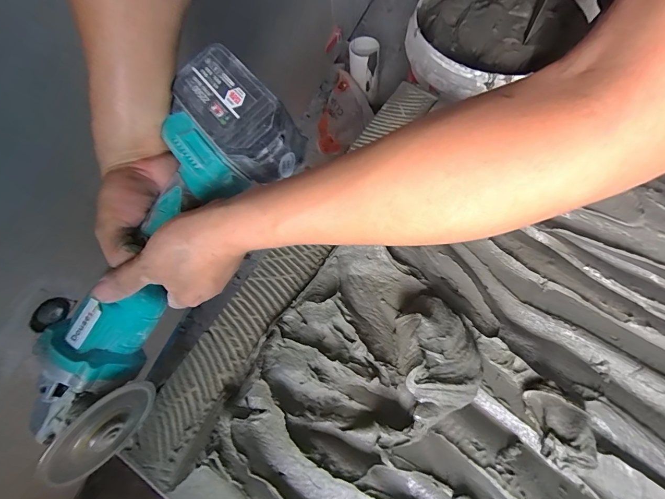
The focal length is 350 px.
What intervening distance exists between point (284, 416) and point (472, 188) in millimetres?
278

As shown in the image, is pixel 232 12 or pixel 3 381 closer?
pixel 3 381

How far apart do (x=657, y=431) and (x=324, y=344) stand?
0.33 meters

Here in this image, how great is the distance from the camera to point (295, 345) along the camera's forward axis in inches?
14.32

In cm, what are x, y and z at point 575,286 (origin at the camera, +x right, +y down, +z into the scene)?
(26.7, 4.0, 37.2)

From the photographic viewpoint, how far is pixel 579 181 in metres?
0.14

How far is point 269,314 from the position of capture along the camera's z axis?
392 mm

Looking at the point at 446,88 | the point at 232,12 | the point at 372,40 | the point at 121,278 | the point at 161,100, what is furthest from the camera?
the point at 372,40

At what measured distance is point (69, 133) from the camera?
389mm

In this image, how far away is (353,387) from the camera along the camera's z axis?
35.0cm

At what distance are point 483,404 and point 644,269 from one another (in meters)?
0.25

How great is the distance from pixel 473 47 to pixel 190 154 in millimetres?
620

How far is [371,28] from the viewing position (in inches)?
45.86

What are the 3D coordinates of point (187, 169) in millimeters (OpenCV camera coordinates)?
(-127, -70, 305)

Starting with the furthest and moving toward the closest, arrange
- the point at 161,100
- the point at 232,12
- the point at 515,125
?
the point at 232,12 > the point at 161,100 > the point at 515,125

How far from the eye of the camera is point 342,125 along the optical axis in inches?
35.14

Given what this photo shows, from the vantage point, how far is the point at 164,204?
12.41 inches

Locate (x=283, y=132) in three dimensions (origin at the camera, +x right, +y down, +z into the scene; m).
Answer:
(-0.041, -0.099, 0.293)

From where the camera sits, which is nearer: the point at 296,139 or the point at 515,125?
the point at 515,125

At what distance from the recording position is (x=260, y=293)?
1.335 ft

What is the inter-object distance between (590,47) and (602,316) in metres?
0.32

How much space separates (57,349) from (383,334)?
0.29m

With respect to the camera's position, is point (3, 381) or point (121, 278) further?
point (3, 381)
